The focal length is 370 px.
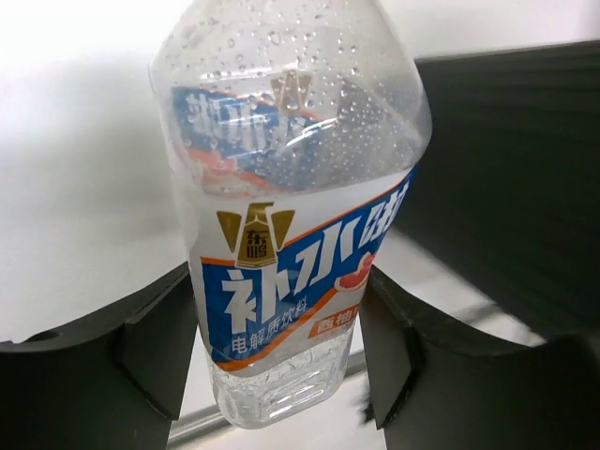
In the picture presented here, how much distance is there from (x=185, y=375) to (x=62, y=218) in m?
0.24

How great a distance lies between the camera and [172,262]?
1.189 ft

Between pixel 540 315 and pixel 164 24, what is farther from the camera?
pixel 164 24

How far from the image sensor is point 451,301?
642 mm

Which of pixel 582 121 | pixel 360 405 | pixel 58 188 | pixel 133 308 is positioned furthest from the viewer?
pixel 360 405

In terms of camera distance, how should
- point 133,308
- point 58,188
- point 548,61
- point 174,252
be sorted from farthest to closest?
point 174,252 > point 58,188 > point 548,61 > point 133,308

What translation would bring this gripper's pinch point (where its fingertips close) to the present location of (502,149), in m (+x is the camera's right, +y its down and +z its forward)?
(0.142, -0.068, 0.088)

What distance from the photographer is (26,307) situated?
1.021 feet

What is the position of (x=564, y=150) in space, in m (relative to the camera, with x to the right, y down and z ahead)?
(0.151, -0.043, 0.202)

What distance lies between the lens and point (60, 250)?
0.31 meters

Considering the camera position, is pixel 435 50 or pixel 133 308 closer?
pixel 133 308

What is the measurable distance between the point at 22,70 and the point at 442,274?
58.5cm

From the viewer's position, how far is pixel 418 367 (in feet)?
0.24

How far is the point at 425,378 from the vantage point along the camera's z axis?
0.233 ft

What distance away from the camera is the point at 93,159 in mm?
297

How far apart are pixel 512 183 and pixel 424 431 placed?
0.657 feet

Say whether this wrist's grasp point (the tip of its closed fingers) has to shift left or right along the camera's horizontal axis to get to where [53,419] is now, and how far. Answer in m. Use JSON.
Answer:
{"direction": "left", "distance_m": 0.035}

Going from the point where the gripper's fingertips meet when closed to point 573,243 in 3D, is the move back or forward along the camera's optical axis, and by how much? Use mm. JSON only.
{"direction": "forward", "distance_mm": 40}

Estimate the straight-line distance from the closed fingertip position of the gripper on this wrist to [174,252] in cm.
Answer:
23.7

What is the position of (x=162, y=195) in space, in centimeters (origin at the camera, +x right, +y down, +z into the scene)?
(-11.9, -3.0, 33.5)

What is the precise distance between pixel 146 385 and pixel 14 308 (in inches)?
11.54

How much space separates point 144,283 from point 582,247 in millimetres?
340

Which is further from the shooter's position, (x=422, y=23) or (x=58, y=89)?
(x=422, y=23)

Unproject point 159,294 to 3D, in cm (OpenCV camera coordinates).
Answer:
(-3.8, 1.9, 10.5)

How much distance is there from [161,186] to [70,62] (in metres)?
0.12

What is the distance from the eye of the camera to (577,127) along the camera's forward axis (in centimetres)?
19.9

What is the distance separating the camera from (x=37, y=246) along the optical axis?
29.9 centimetres
